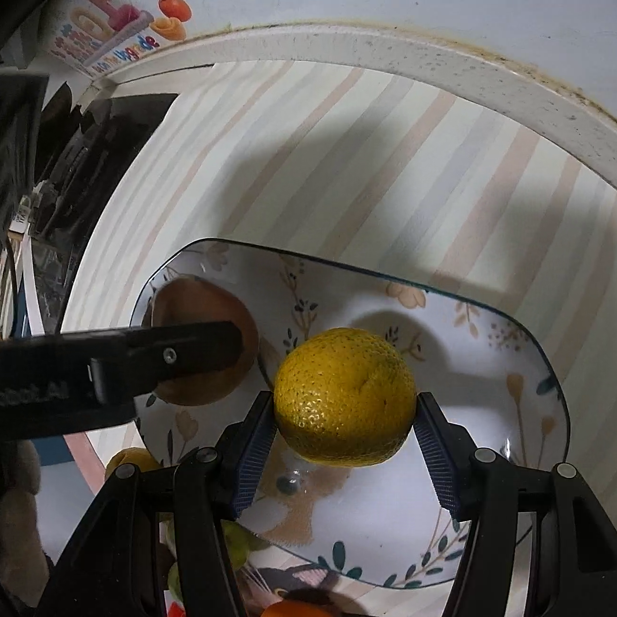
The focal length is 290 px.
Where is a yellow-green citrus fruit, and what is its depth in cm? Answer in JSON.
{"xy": [344, 397], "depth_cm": 9.3}
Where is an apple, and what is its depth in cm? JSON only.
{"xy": [195, 309], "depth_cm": 11.5}
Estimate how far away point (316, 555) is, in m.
0.124
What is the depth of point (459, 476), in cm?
6.7
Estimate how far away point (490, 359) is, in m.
0.123
